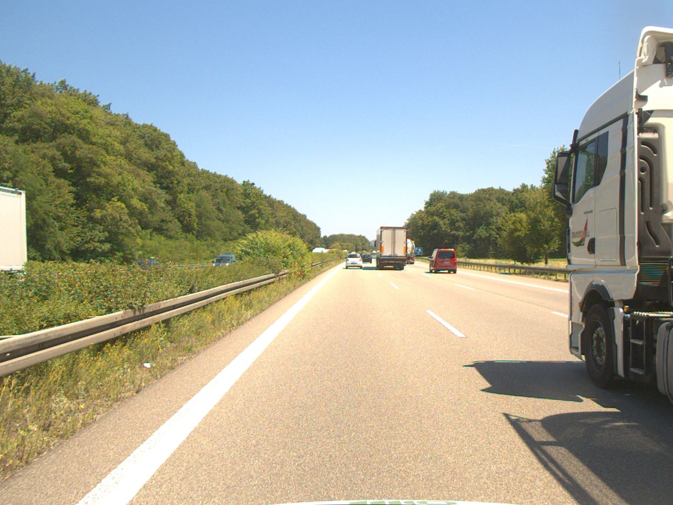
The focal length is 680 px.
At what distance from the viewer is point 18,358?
630cm

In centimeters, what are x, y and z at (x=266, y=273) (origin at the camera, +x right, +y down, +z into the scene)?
(-246, 71, 2424)

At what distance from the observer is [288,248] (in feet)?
111

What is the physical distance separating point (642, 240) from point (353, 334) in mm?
6685

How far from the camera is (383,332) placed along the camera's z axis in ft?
43.0

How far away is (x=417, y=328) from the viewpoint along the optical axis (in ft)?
45.8

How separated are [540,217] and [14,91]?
5571 cm

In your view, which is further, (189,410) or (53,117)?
(53,117)

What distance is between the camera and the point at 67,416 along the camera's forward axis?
20.4 ft

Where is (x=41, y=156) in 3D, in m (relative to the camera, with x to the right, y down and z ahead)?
(-29.27, -9.12, 68.96)

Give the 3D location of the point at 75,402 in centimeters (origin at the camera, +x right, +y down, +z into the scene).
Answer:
(-236, 130, 627)

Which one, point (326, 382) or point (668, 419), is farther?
point (326, 382)

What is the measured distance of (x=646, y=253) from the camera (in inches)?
267

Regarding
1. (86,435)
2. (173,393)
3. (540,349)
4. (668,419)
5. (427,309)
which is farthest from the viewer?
(427,309)

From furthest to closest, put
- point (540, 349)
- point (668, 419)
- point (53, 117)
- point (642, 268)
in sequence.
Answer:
1. point (53, 117)
2. point (540, 349)
3. point (642, 268)
4. point (668, 419)

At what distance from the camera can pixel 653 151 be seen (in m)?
6.64

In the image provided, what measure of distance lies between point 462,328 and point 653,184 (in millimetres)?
7659

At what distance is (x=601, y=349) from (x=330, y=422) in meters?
3.66

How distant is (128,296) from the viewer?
9553mm

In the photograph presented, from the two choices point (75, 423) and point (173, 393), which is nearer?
point (75, 423)

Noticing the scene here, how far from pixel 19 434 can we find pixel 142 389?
1.83 m

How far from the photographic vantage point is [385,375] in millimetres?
8529

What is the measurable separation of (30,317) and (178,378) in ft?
5.76
